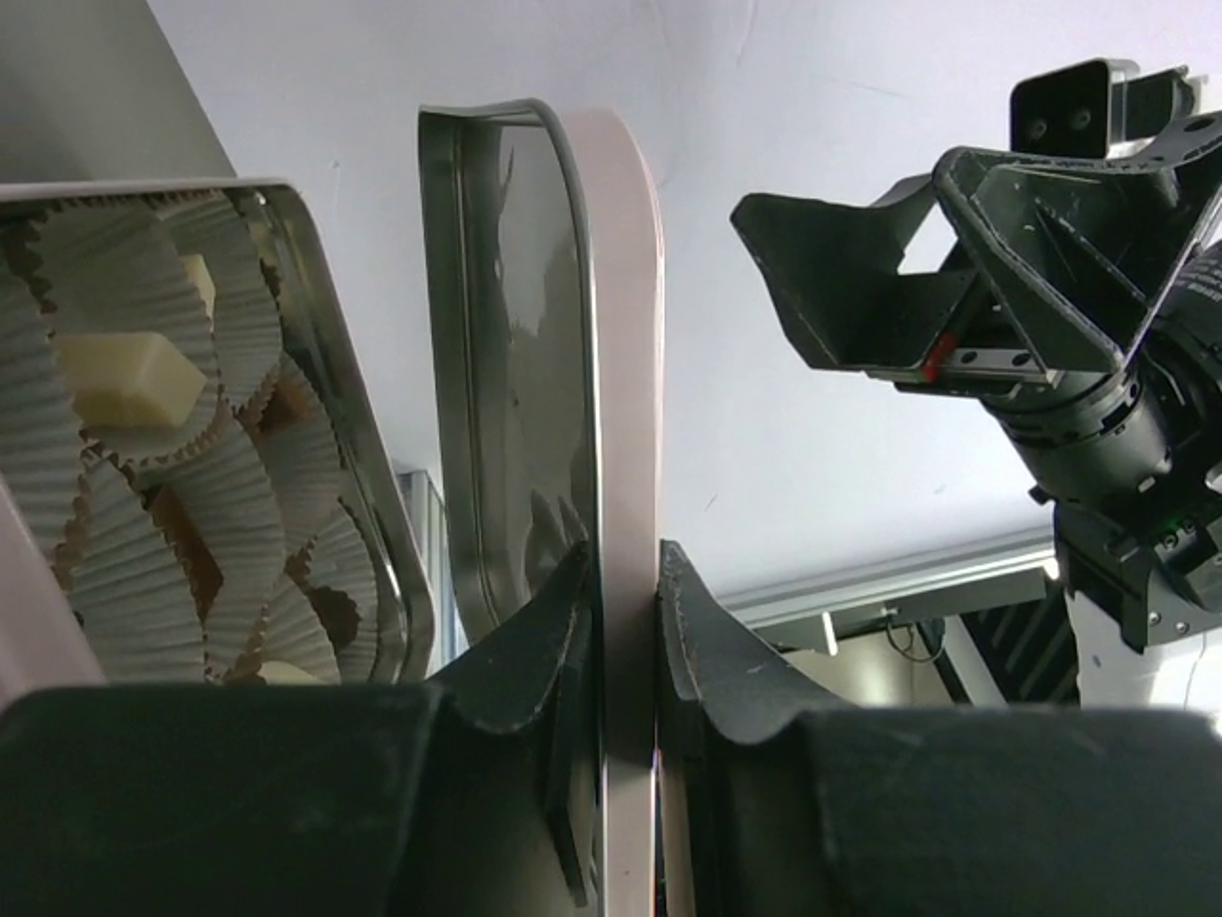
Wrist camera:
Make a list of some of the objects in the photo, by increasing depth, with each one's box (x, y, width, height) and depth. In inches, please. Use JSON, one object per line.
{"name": "white chocolate candy", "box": [53, 332, 153, 96], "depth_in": 6.8}
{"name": "paper candy cup", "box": [0, 273, 84, 302], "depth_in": 6.9}
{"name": "paper candy cup", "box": [69, 455, 135, 227], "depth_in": 7.1}
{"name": "paper candy cup", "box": [10, 201, 210, 267], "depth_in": 7.3}
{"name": "paper candy cup", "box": [139, 411, 147, 267], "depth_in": 8.2}
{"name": "white chocolate candy", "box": [179, 254, 37, 67], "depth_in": 8.8}
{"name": "paper candy cup", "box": [262, 575, 78, 109], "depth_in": 9.1}
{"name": "paper candy cup", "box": [155, 193, 128, 218], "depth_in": 9.6}
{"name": "paper candy cup", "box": [256, 355, 88, 199], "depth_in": 10.3}
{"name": "paper candy cup", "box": [296, 502, 82, 117], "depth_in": 11.1}

